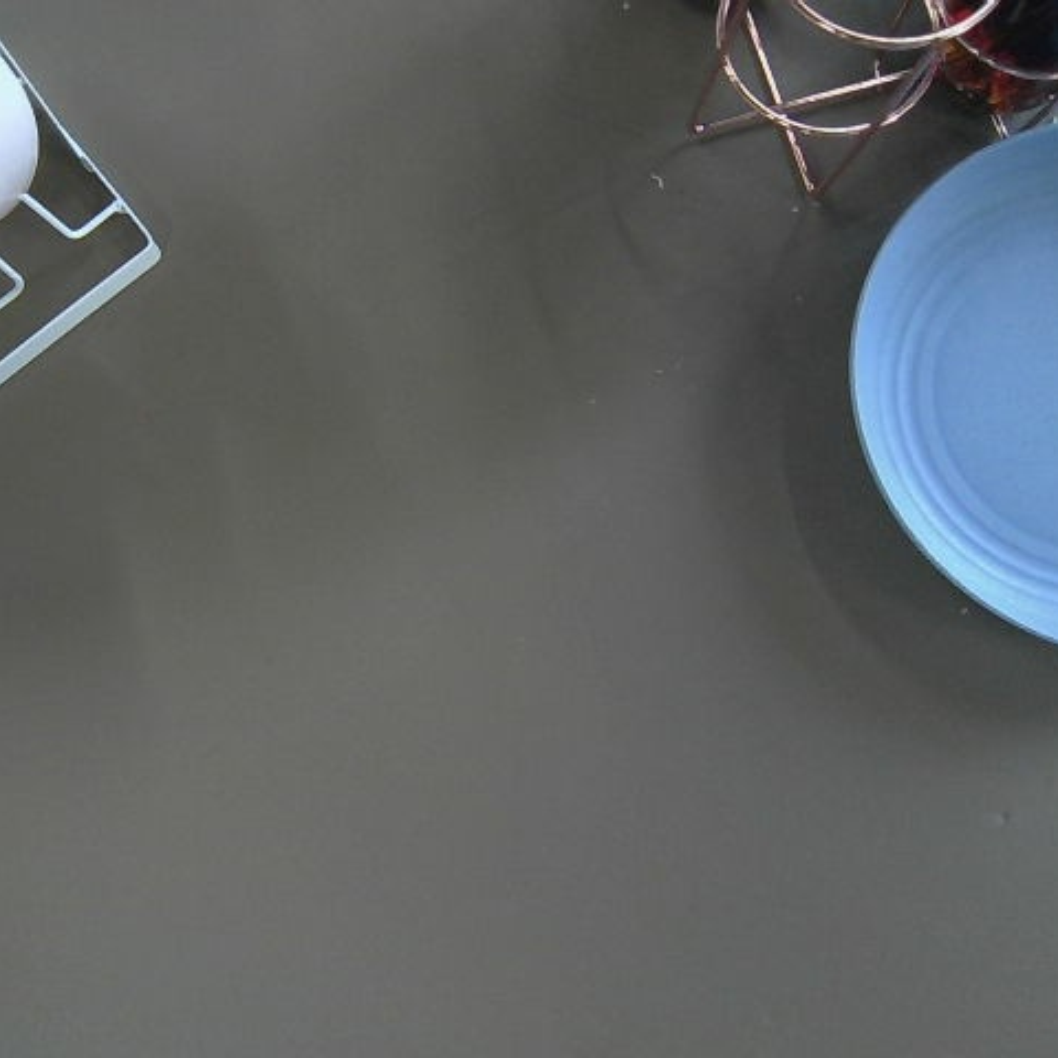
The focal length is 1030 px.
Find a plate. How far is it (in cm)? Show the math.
Pixel: (968, 369)
Edges: (969, 157), (969, 594)
Span in pixels = 594 - 157 = 437 px
Physical span: about 18.1 cm
Depth = focal length * physical span / span in pixels = 1030 * 18.1 / 437 = 42.7 cm
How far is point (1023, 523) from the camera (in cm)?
42.6
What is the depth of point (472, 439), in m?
0.448
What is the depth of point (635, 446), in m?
0.444
